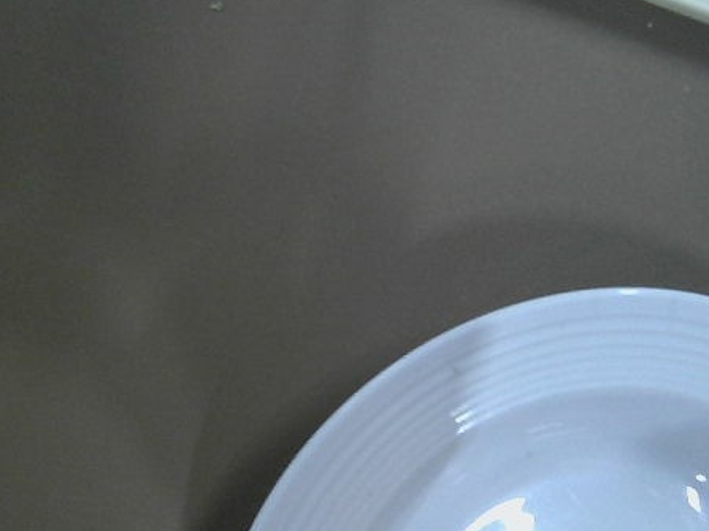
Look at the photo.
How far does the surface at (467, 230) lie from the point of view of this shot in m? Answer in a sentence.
The depth is 0.216 m.
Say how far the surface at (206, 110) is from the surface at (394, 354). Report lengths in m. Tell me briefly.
0.088 m
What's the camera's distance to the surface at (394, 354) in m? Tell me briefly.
Close to 0.216 m.
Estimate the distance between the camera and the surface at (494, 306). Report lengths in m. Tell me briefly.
0.219 m.
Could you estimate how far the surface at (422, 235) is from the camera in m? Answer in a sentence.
It's about 0.215 m away.
